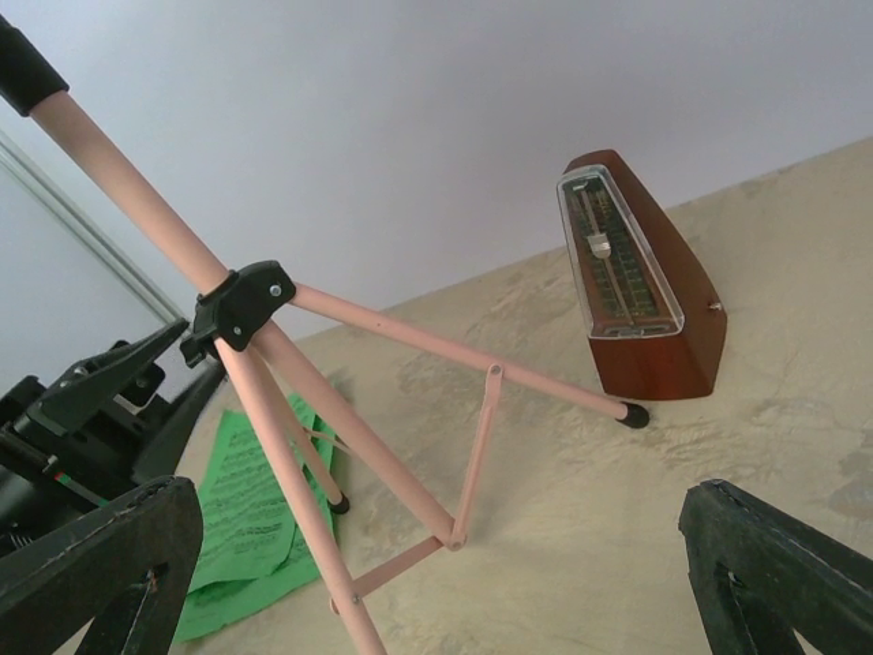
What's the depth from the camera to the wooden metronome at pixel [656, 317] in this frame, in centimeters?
Approximately 40.9cm.
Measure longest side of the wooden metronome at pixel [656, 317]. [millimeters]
That's around 199mm.
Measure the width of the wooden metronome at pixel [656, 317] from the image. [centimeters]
roughly 10.1cm
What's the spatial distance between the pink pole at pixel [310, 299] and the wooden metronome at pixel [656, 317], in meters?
The distance is about 0.264m.
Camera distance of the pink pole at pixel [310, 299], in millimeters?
Its depth is about 300mm.
